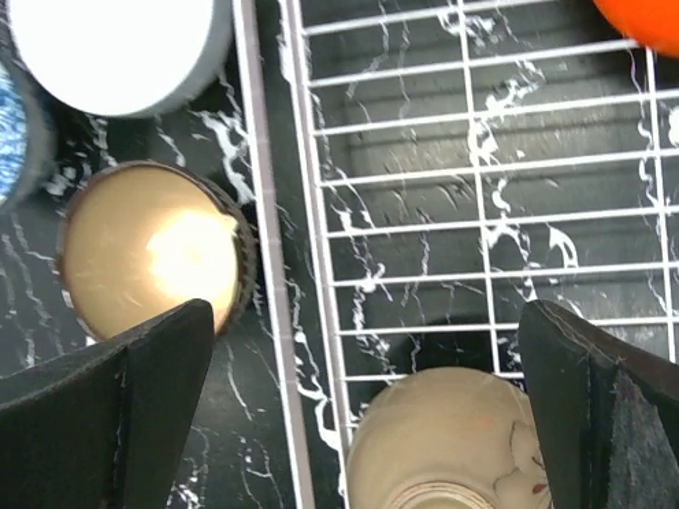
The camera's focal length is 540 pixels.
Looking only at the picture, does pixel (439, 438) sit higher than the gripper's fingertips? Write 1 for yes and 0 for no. 0
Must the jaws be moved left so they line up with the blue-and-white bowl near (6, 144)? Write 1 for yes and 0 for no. 1
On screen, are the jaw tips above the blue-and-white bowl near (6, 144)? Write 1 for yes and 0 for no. 0
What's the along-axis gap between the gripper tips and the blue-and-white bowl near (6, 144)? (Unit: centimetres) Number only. 20.1
